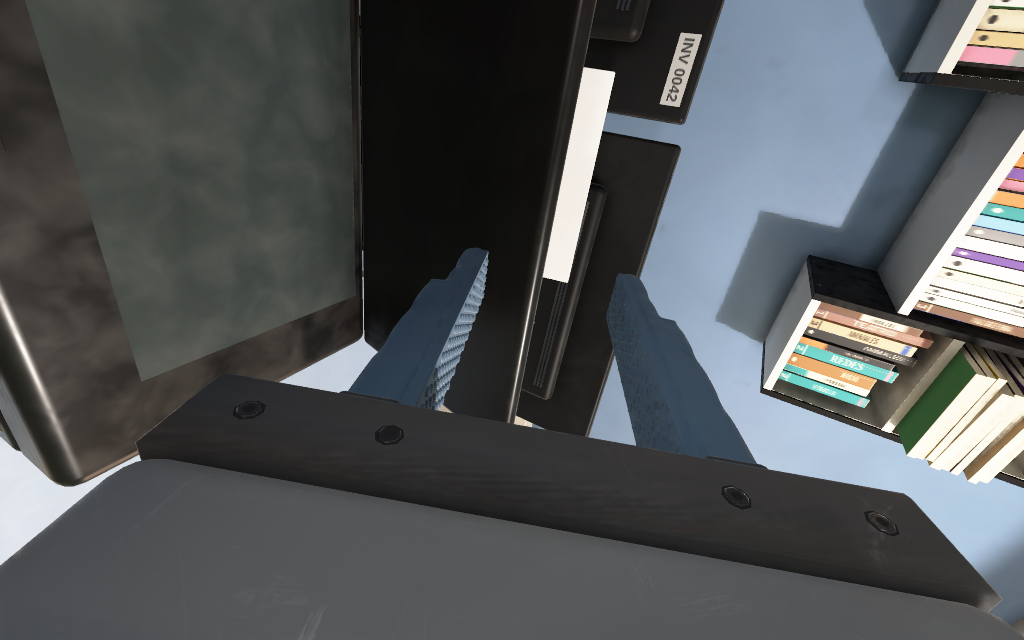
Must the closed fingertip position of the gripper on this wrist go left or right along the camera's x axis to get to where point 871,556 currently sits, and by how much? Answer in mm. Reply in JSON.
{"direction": "right", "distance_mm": 36}

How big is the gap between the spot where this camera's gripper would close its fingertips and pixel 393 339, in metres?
0.10

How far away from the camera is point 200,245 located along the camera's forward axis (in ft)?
1.06

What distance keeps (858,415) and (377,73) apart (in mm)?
1201

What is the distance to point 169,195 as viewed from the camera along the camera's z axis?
0.29m

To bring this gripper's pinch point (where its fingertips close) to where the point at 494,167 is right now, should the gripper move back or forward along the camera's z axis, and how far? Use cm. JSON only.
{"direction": "forward", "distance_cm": 10.0}

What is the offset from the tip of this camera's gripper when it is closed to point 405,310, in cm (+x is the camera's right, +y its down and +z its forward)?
(-12.4, 0.7, 22.6)

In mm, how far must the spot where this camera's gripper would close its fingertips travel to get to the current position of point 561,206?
260

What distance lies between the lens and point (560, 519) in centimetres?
6.3

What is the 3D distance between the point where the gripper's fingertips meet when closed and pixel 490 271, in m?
0.14

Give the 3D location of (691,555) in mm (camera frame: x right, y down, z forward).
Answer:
(25, 33, 61)

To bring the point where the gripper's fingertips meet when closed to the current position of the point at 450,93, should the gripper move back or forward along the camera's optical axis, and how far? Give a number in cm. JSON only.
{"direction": "forward", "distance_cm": 11.0}

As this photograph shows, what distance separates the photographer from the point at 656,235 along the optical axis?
1265mm

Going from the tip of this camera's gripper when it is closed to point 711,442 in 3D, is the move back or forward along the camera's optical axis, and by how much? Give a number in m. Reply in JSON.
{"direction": "back", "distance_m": 0.108}

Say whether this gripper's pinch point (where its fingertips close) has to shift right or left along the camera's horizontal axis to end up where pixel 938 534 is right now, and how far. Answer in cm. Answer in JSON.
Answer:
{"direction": "right", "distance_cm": 5.2}

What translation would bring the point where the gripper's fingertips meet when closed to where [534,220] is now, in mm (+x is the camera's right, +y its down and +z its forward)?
(-2, -51, 87)

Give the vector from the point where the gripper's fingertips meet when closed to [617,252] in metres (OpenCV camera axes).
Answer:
(0.126, -0.075, 0.381)

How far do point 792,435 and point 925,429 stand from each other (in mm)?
510

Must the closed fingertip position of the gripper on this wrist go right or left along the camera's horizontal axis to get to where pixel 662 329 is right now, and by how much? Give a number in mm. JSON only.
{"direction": "right", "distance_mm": 35}

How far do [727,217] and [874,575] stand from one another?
1251 millimetres
